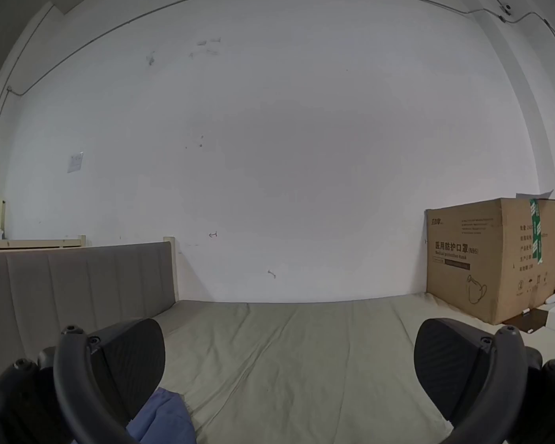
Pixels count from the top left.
The point at <259, 175> is less than 1.8 feet from camera, true?
Options: No | Yes
No

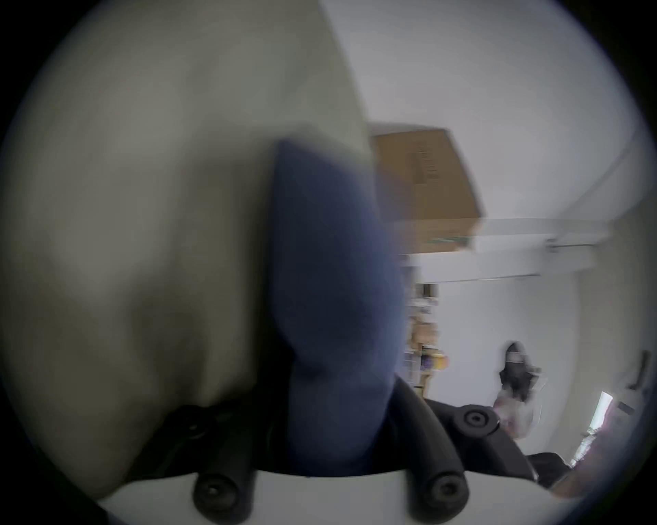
The point at <408, 113> is less than 6 feet from camera, true?
Options: No | Yes
Yes

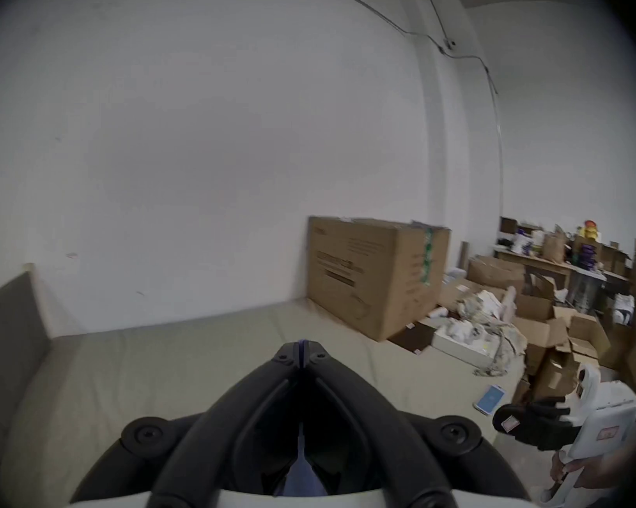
The point at <461, 211> is less than 15 feet from camera, true?
Options: Yes | No
Yes

